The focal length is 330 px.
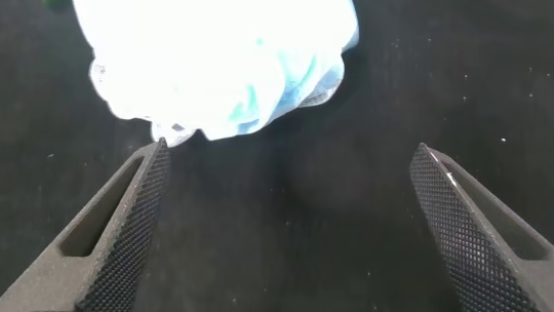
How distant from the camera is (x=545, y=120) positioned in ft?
0.757

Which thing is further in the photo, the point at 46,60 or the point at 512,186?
the point at 46,60

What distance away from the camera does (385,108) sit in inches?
9.05

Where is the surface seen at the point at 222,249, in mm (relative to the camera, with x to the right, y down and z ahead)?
(-32, 54, 188)

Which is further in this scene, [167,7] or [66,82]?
[66,82]

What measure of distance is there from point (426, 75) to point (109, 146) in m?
0.222

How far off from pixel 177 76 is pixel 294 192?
9.4 cm

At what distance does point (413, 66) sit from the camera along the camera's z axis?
24.4 centimetres

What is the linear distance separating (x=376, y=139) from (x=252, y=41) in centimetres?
10.6

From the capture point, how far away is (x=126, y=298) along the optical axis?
84 mm

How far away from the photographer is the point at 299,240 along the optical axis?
0.632 feet

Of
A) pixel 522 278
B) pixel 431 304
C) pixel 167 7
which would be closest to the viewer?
pixel 522 278

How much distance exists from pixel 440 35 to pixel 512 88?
2.47 inches

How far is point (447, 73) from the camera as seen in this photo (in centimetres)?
24.3

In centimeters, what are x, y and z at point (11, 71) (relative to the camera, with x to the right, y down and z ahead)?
(-18.8, -6.0, 22.9)

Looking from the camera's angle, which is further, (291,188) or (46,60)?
(46,60)

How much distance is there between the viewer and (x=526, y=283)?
0.238 ft

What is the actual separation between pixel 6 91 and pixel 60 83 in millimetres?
36

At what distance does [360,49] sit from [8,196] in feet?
0.829

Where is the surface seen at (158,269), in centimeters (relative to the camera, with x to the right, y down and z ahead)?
(-6.7, 6.4, 18.3)

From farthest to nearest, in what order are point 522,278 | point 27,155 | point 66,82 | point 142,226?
point 66,82
point 27,155
point 142,226
point 522,278

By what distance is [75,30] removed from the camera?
24.5cm

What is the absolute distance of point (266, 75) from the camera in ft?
0.528
